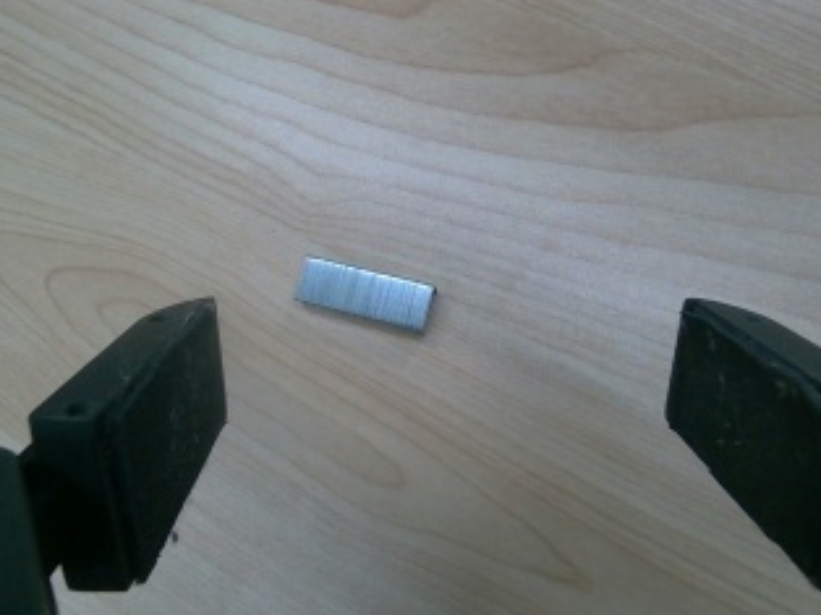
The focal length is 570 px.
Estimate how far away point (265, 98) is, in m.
0.17
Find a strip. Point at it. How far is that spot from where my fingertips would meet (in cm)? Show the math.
Where the fingertips would meet: pixel (446, 333), depth ≈ 11.2 cm
Strip: pixel (364, 294), depth ≈ 14.9 cm
Forward = object depth - fingertip depth = 14.9 - 11.2 = 3.7 cm
Right of the fingertips ≈ -1.8 cm
Down from the fingertips ≈ -0.8 cm
Straight-line distance = √(forward² + right² + down²) = √(3.7² + (-1.8)² + (-0.8)²) = 4.2 cm
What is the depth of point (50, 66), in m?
0.19
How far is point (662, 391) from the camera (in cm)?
14.1
